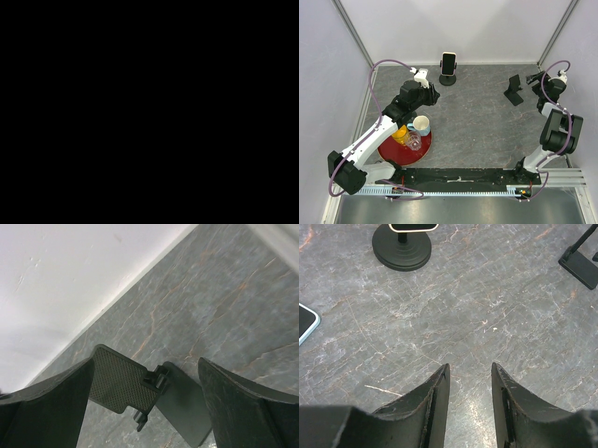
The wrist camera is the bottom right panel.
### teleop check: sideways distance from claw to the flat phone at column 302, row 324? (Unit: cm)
left: 26.9 cm

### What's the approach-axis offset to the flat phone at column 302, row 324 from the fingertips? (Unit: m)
0.156 m

